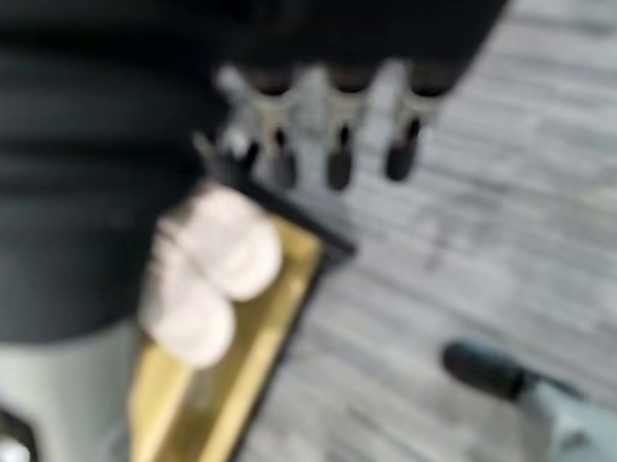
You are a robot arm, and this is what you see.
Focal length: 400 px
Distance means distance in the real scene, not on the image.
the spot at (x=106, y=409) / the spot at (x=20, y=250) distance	58 millimeters
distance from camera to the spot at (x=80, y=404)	102 millimeters
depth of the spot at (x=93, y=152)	67 millimeters
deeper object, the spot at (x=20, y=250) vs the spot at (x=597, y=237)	the spot at (x=597, y=237)
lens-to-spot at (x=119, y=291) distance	89 millimeters
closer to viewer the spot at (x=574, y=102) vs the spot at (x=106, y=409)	the spot at (x=106, y=409)
